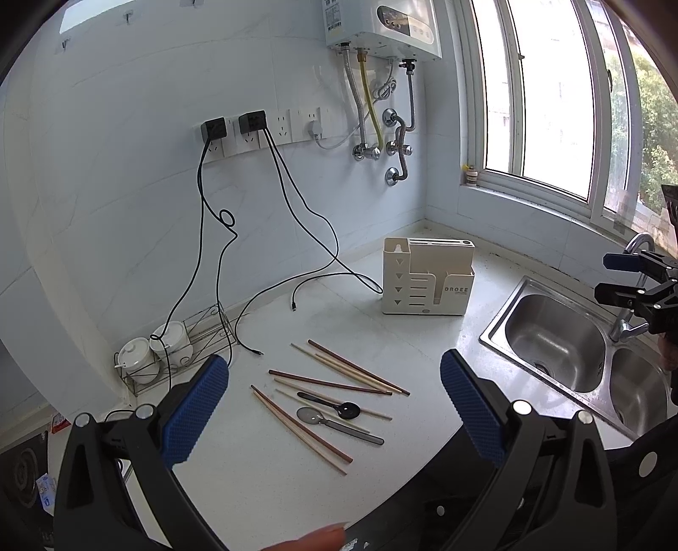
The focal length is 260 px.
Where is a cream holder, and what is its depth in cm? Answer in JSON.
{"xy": [425, 280], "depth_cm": 55.0}
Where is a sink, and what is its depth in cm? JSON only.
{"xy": [555, 339], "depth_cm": 59.3}
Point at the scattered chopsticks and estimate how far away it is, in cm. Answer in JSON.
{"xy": [352, 368], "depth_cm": 50.3}
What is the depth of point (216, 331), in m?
0.620
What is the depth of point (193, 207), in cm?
49.2
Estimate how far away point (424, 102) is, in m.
0.762
